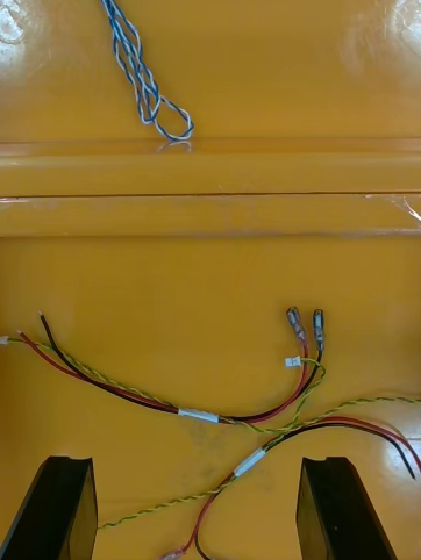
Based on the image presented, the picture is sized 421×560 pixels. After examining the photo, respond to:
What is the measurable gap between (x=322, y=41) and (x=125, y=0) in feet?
0.314

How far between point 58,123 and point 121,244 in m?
0.068

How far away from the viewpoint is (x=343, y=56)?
21.4 centimetres

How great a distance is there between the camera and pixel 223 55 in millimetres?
213

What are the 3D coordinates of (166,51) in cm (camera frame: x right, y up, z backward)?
(-2.1, 11.0, -21.3)

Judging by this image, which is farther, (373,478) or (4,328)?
(373,478)

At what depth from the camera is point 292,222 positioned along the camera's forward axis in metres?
0.176

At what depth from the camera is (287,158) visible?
0.169 m

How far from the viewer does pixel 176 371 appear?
0.263 metres

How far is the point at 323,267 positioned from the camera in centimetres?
24.5

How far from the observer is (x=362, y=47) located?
213 millimetres

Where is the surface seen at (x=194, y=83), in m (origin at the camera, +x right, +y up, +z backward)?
(-0.008, 0.096, -0.217)

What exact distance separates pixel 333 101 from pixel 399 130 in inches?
1.44

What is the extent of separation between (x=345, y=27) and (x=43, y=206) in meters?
0.162

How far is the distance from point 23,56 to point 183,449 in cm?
23.1

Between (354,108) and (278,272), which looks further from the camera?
(278,272)

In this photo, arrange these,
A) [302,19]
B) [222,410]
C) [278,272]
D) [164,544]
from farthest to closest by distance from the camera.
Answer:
[164,544] > [222,410] > [278,272] > [302,19]

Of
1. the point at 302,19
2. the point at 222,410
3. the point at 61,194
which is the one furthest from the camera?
the point at 222,410

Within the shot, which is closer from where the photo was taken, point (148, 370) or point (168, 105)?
point (168, 105)

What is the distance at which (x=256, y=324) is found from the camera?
0.833 feet

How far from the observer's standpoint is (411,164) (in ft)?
0.556

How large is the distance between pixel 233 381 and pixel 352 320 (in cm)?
7.5

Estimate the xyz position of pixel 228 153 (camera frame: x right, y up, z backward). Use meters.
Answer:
(0.007, 0.048, -0.172)
